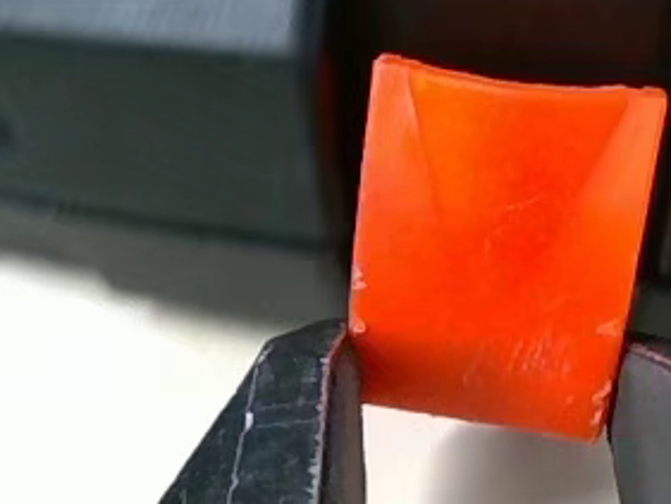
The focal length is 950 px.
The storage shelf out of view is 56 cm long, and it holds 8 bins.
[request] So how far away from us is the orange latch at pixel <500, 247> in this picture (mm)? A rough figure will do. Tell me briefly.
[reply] Approximately 97 mm.
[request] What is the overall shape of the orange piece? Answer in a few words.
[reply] Roughly rectangular, with a slightly curved top edge.
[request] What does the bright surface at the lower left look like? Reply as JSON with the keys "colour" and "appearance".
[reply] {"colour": "white", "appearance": "plain and brightly lit"}
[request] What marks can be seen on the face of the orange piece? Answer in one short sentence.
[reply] It has light scratches and scuffs, mostly towards its lower part.
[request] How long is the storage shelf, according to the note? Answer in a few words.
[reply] 56 cm long
